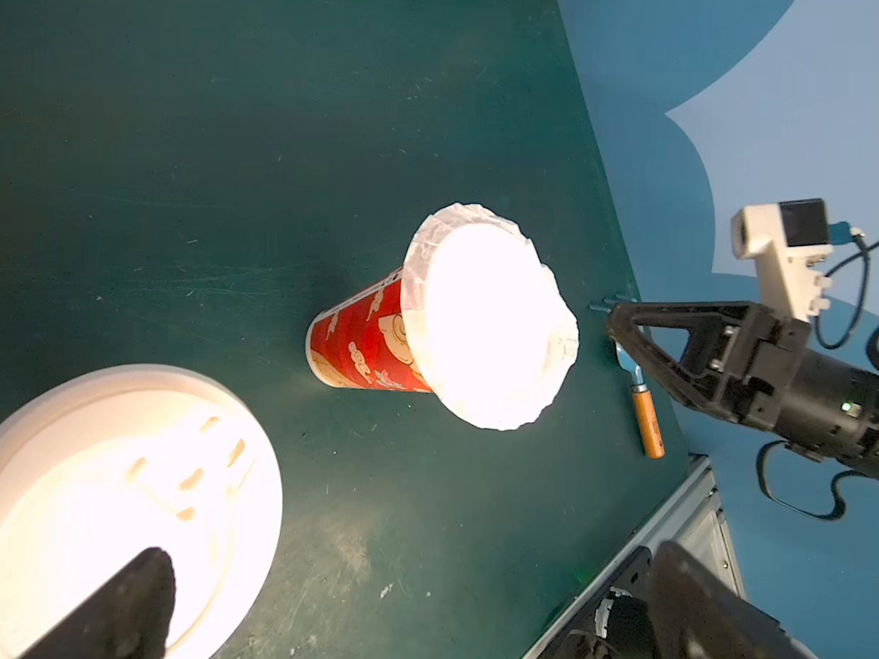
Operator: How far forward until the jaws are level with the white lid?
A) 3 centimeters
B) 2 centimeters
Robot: A
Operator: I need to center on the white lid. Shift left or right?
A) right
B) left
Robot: B
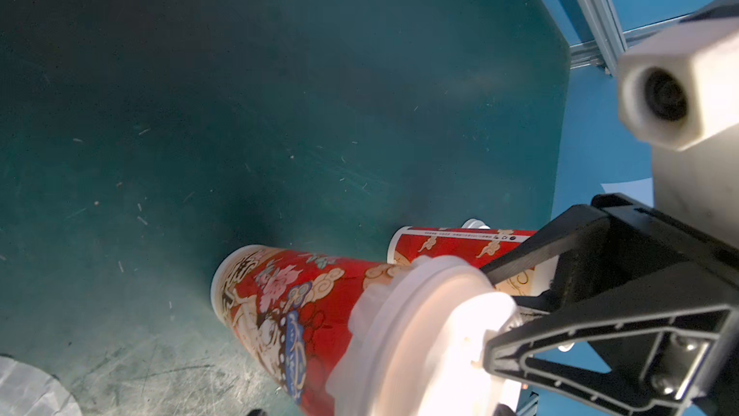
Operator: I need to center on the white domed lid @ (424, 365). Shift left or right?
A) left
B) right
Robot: B
